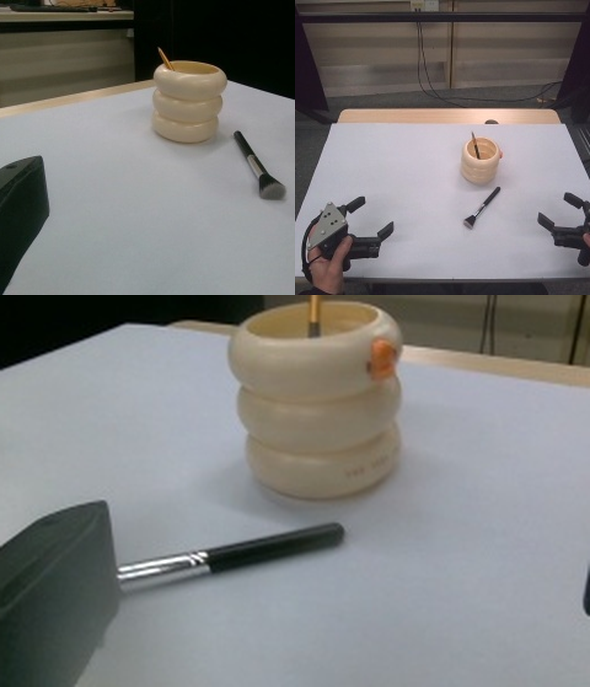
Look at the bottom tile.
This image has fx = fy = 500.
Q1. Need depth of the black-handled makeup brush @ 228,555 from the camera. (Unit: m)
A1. 0.261

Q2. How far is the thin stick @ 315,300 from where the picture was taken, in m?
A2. 0.319

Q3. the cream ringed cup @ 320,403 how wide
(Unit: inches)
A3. 3.8

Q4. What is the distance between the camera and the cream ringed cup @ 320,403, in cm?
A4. 27.2

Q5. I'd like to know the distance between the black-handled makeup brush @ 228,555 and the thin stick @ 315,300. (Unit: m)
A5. 0.174

